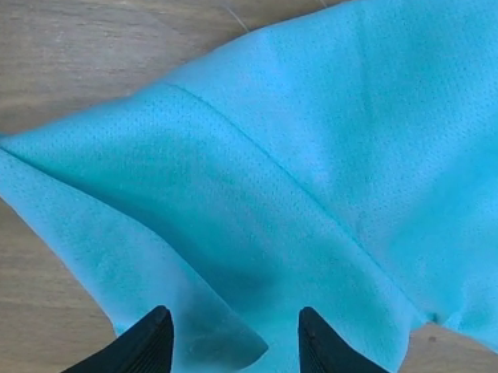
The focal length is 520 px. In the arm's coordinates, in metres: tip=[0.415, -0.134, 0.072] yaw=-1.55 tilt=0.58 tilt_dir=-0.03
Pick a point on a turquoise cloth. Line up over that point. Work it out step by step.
Turquoise cloth: at (444, 151)
Spot straight below the gripper: (233, 275)
Offset right in the image ≈ 0.068 m
Offset up in the image ≈ 0.045 m
Image right, in the arm's axes = (cos(yaw), sin(yaw)) = (cos(-1.55), sin(-1.55)) = (0.021, -1.000)
Image up, in the arm's axes = (-sin(yaw), cos(yaw)) = (1.000, 0.021)
Move = offset right × image right + offset up × image up = 0.068 × (0.021, -1.000) + 0.045 × (1.000, 0.021) = (0.046, -0.067) m
New position = tip + move = (0.415, -0.134) + (0.046, -0.067) = (0.461, -0.201) m
Length of the move = √(0.046² + (-0.067)²) = 0.081 m
Lined up already (within 0.02 m)? 0.081 ≥ 0.02, so no
